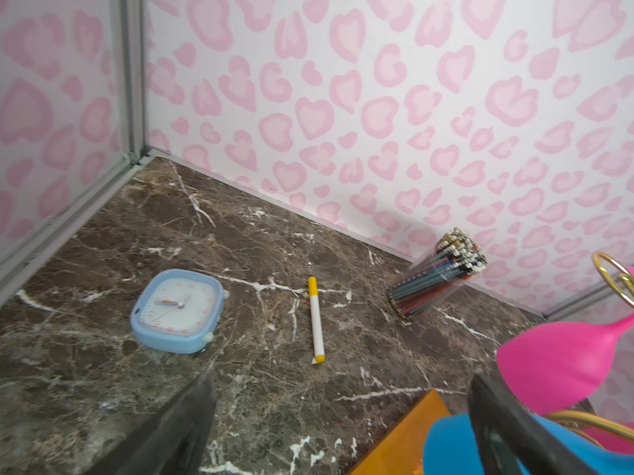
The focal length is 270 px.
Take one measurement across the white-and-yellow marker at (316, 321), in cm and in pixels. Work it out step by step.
Real span ≈ 13.7 cm
Edges: (312, 276), (320, 362)
Apparent span = √((320 - 312)² + (362 - 276)²) = 86 px
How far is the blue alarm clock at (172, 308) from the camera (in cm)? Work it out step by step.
Real span ≈ 9.7 cm
Edges: (139, 298), (217, 323)
Apparent span = √((217 - 139)² + (323 - 298)²) = 82 px
Distance from the camera = focal length · real span / apparent span = 270 · 9.7 / 82 = 31.9 cm
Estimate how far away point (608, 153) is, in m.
0.52
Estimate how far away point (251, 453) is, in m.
0.31
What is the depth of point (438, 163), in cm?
54.5
